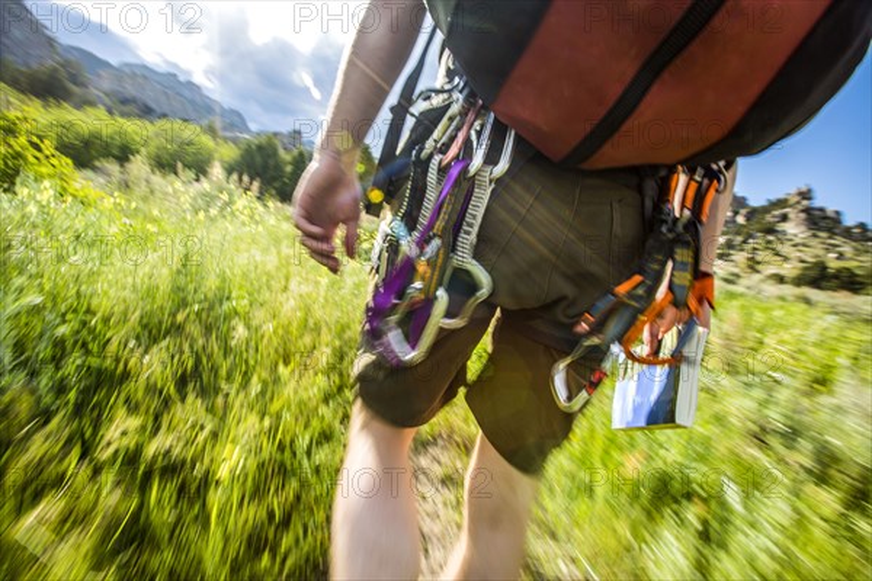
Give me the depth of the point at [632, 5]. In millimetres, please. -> Roughly 429 millimetres from the viewpoint.
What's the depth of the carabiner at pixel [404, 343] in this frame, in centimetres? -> Its depth is about 56.7 centimetres.
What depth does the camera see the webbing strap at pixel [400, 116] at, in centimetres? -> Maybe 61.2 centimetres.
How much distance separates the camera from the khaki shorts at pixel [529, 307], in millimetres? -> Close to 593 millimetres.
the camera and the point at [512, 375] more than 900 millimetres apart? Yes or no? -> no
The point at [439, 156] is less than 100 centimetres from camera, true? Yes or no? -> yes
